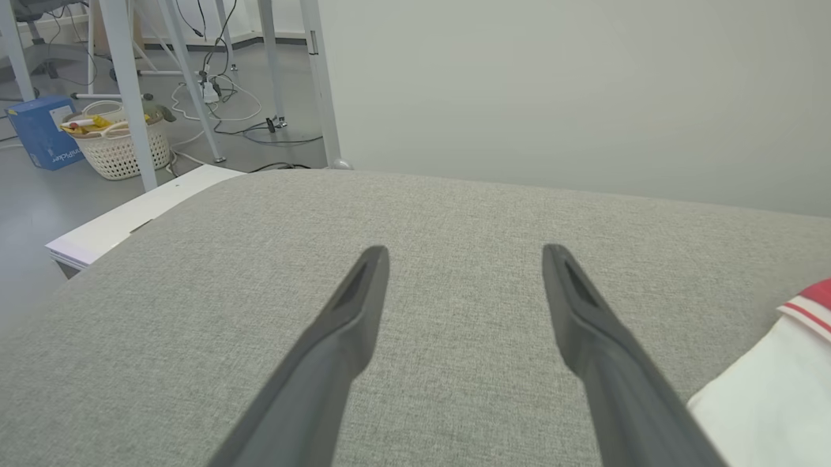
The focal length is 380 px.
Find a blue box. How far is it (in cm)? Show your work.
Position in the image: (43, 129)
Edges: (36, 98), (59, 168)
Size in pixels = √((59 - 36)² + (168 - 98)²) = 74 px
True size ≈ 21.6 cm
Distance from the camera = focal length · true size / size in pixels = 380 · 21.6 / 74 = 110.9 cm
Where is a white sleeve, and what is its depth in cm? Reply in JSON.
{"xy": [805, 427], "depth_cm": 17.5}
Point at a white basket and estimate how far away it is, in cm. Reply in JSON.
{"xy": [114, 143], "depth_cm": 106.2}
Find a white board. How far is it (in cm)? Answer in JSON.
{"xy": [134, 213], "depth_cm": 67.6}
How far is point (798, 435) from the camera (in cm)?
17.3
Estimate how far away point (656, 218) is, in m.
0.335
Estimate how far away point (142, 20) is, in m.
2.425
